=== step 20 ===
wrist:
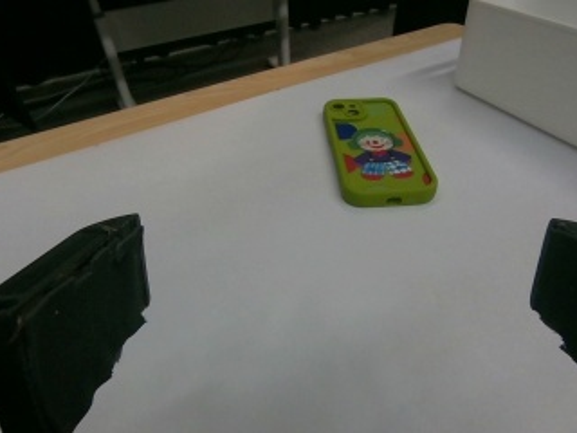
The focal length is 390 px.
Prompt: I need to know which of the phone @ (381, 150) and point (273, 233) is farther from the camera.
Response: the phone @ (381, 150)

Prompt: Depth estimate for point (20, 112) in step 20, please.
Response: 1381mm

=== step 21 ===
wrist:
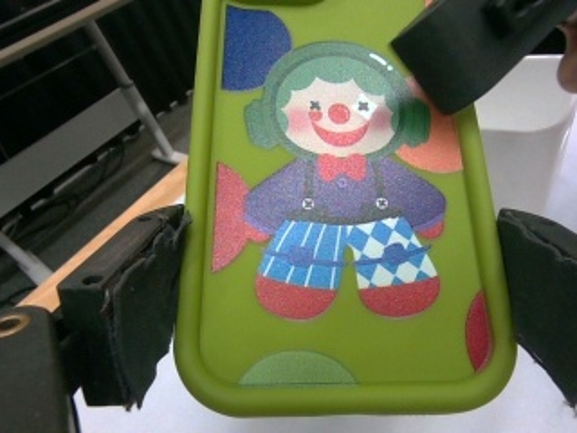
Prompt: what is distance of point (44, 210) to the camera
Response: 1963mm

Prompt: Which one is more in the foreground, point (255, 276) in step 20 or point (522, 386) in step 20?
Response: point (522, 386) in step 20

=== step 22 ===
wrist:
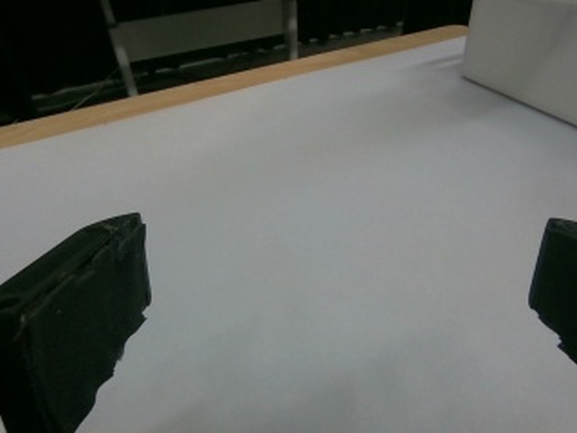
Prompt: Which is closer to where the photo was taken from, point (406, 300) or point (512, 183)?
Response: point (406, 300)

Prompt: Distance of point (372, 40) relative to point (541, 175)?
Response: 2482mm

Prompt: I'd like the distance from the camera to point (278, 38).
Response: 2192mm

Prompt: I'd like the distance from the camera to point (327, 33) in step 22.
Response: 2444mm

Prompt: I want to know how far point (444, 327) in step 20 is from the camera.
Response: 224mm

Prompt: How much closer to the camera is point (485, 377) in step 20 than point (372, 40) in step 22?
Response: 2292mm

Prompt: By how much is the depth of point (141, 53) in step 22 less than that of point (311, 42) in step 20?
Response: 675mm

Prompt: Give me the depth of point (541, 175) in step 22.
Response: 295mm

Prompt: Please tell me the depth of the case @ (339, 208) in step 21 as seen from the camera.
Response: 88mm

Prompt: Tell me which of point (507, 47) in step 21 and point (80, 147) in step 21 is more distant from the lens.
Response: point (80, 147) in step 21

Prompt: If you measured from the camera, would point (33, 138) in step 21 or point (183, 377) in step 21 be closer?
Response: point (183, 377) in step 21

